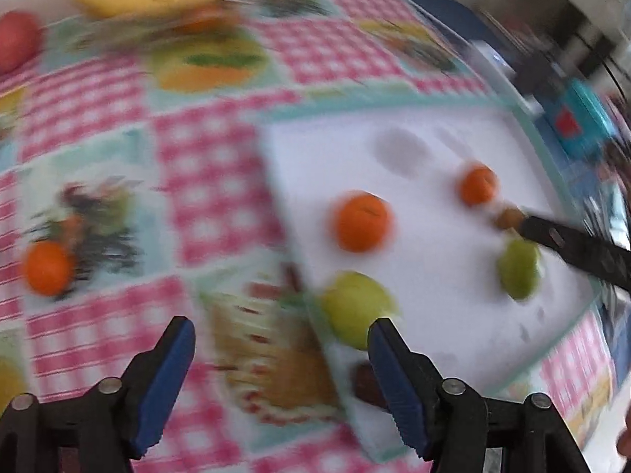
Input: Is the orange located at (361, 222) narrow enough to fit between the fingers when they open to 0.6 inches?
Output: no
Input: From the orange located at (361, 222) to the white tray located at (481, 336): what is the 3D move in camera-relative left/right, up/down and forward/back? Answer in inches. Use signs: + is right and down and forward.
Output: +4.2, +3.3, +0.6
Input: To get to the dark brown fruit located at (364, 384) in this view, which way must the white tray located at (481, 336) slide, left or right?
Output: left
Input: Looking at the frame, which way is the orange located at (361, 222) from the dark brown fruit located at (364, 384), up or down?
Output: up
